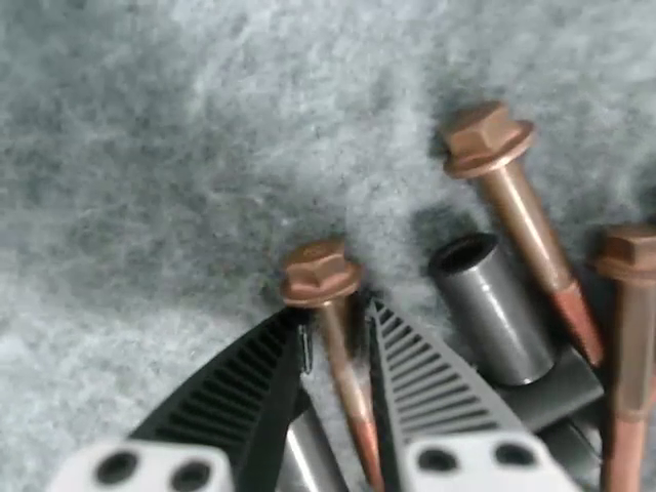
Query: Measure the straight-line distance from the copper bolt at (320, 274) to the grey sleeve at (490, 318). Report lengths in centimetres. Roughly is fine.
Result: 4 centimetres.
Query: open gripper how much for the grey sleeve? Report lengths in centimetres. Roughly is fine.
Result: 2 centimetres.
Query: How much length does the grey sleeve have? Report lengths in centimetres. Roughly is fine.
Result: 4 centimetres.
